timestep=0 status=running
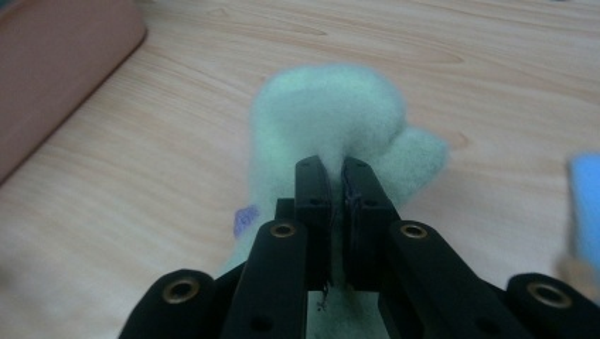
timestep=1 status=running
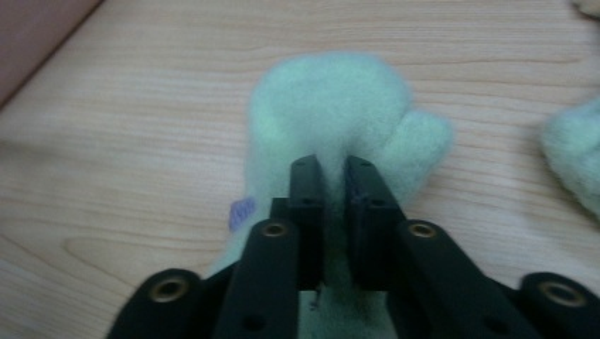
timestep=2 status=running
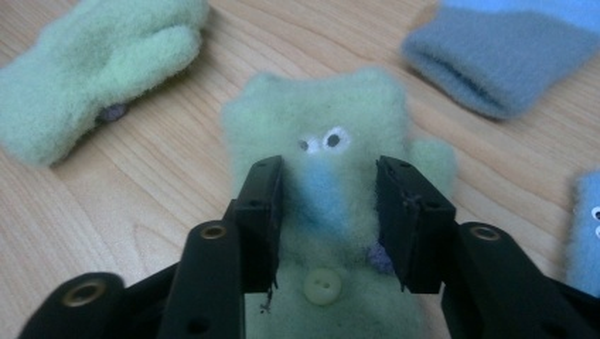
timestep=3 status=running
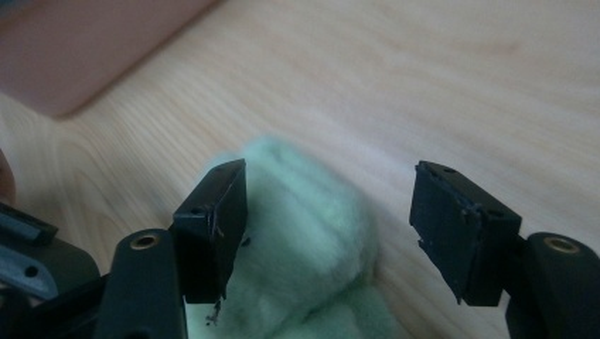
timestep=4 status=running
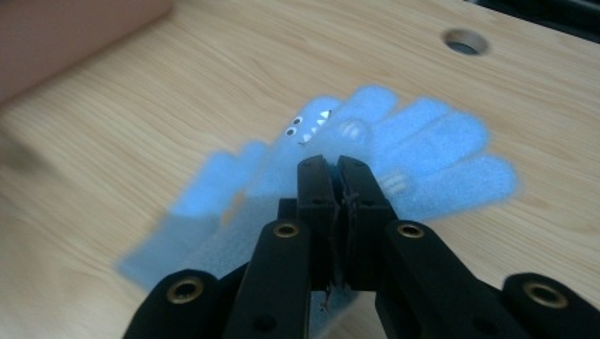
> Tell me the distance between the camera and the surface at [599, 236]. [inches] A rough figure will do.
8 inches
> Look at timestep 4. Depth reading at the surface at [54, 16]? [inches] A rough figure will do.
10 inches
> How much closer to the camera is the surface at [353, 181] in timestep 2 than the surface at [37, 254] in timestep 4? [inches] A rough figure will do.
4 inches
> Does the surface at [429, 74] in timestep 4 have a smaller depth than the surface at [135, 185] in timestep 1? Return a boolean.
false
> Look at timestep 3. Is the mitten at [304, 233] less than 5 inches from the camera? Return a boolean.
true
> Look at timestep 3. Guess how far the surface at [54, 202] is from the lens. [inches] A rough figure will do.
8 inches
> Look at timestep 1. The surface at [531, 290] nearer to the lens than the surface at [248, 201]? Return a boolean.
true
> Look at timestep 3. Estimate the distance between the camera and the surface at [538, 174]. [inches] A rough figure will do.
5 inches
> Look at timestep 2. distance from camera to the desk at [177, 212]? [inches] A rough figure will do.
5 inches
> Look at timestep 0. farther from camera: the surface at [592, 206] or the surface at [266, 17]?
the surface at [266, 17]
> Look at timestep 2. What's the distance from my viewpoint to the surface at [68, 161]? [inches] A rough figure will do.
5 inches
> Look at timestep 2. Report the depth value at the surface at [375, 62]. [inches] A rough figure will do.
6 inches
